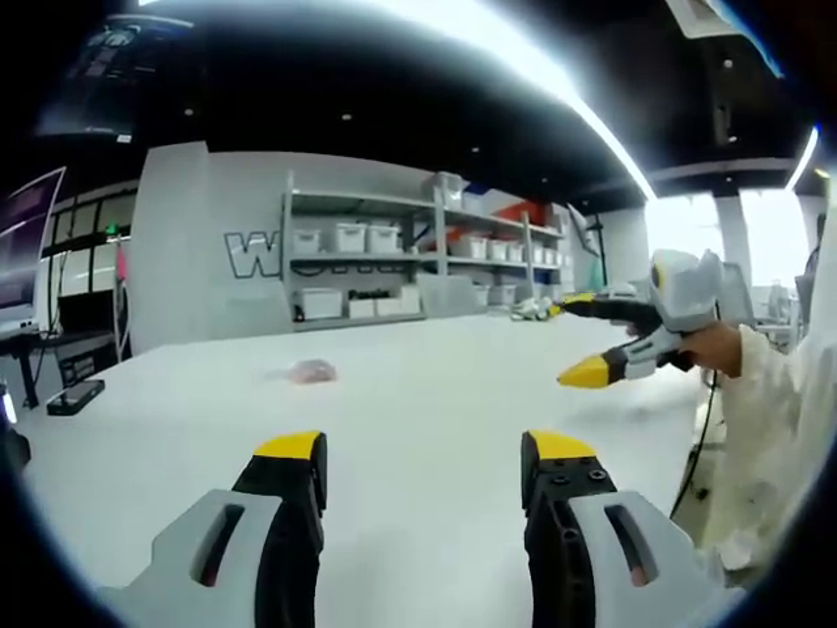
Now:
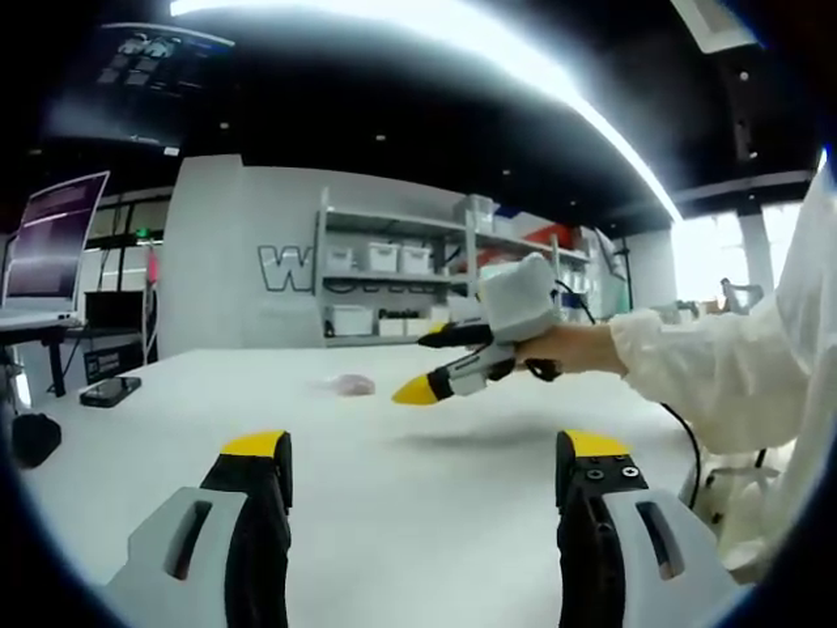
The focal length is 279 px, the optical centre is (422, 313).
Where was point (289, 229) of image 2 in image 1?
[255, 215]
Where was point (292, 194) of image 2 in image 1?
[258, 178]
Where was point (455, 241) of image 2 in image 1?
[424, 219]
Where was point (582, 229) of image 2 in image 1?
[554, 206]
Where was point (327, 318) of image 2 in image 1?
[296, 303]
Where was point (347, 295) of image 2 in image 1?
[315, 277]
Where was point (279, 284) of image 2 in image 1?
[247, 271]
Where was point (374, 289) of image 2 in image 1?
[343, 270]
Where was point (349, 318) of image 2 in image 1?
[319, 301]
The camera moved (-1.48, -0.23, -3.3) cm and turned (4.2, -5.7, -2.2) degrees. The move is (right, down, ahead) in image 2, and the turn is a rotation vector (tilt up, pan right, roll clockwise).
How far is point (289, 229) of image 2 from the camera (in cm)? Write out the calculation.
Same point in image 1: (255, 215)
Lens distortion: too large to triangulate
Depth by eye ≈ 253.3 cm
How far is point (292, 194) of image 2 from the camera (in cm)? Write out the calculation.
Same point in image 1: (258, 178)
Lens distortion: too large to triangulate
Depth by eye ≈ 253.9 cm
